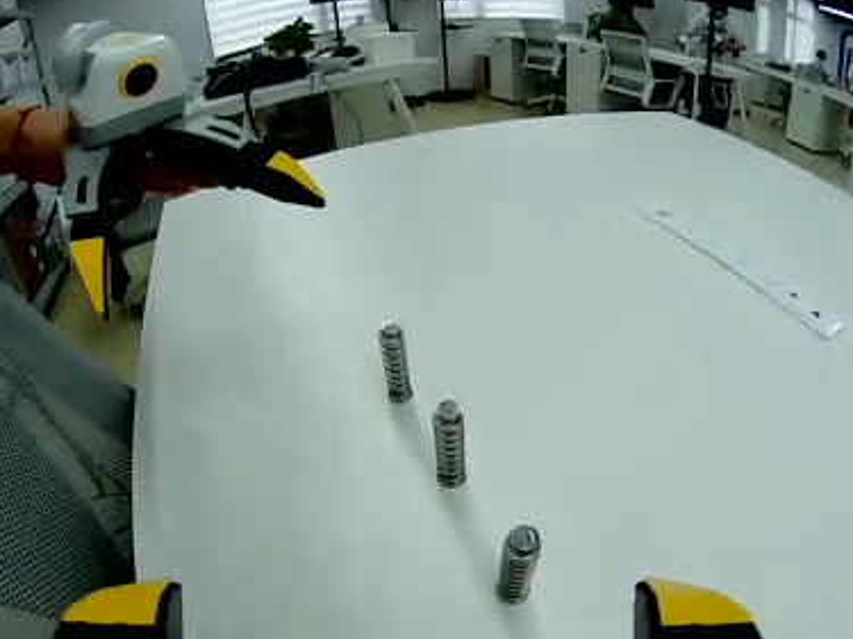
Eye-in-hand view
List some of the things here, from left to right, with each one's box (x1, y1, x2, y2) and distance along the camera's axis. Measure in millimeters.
white desk: [187, 59, 439, 148]; 2642 mm
green potted plant: [264, 18, 314, 57]; 2482 mm
metal spring: [378, 321, 412, 405]; 292 mm
metal spring: [432, 400, 466, 487]; 237 mm
metal spring: [496, 525, 541, 603]; 182 mm
green potted plant: [587, 9, 644, 41]; 2930 mm
clear plastic ruler: [637, 207, 844, 339]; 375 mm

